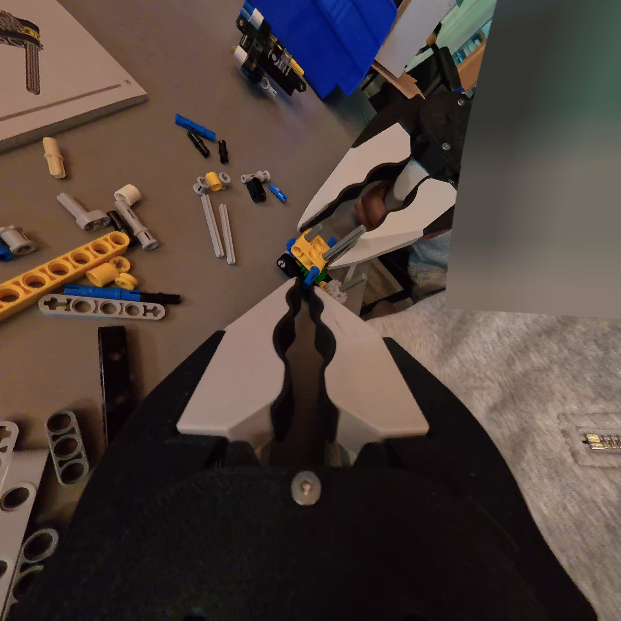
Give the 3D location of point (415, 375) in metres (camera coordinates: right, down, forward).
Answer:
(0.032, 0.020, 0.079)

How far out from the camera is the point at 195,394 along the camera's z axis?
73mm

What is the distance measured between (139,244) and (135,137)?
64 millimetres

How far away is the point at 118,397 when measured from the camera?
95 millimetres

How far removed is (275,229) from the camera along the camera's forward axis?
0.622ft

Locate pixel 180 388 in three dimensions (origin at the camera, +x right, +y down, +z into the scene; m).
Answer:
(-0.037, 0.022, 0.075)

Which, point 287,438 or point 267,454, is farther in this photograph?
point 287,438

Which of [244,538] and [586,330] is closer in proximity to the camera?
[244,538]

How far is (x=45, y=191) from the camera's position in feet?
0.35

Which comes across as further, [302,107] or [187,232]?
[302,107]

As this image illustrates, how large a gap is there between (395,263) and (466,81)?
261.0cm

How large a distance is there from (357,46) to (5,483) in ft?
1.30

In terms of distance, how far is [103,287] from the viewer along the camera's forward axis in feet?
0.35

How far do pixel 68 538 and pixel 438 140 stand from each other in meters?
0.24

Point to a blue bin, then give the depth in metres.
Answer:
(322, 37), 0.271 metres

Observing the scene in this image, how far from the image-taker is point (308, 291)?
0.12 metres

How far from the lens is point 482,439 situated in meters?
0.06

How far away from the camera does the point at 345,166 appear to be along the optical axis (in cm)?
16.7
